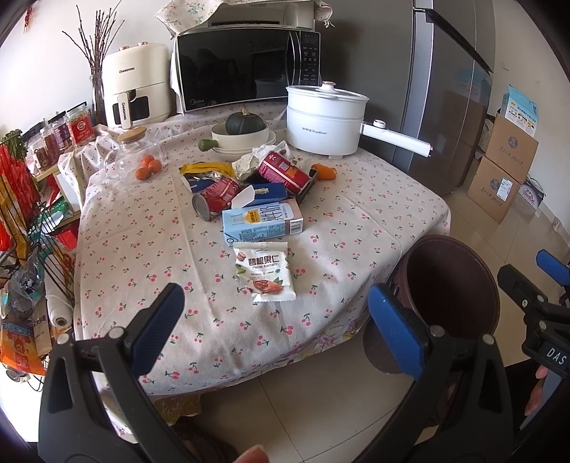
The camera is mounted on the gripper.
- I want to know how far the white electric pot at pixel (324, 119) is from the camera. Report lengths in inches. Reply in plain English.
- The camera is 19.2 inches from the white electric pot at pixel (324, 119).
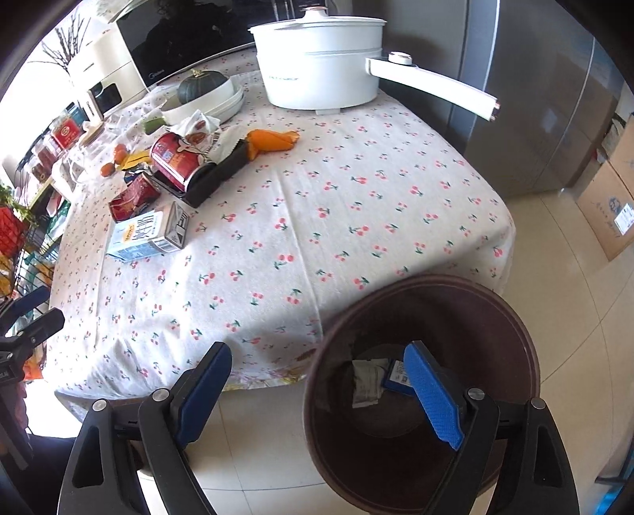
- I want to know how far the brown trash bin at pixel (489, 330) is from the camera. Report lengths in inches. Reply in plain English.
- The camera is 9.5 inches from the brown trash bin at pixel (489, 330).
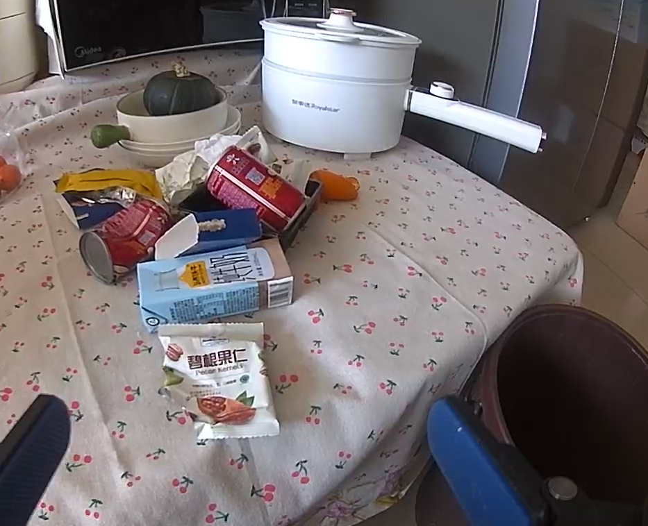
- I want to know how far the blue milk carton at pixel (213, 287) is from the camera. Report lengths in inches. Reply in plain English.
- The camera is 12.2 inches from the blue milk carton at pixel (213, 287).
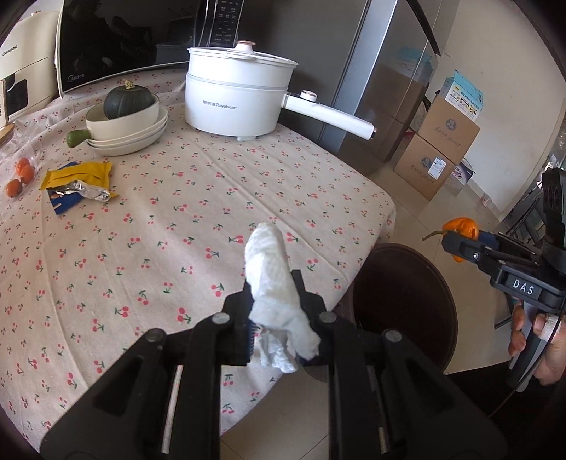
- I want to know how far the crumpled white tissue at pixel (272, 276) is from the camera. Report lengths in inches. Reply in plain English.
- The camera is 3.6 inches from the crumpled white tissue at pixel (272, 276).
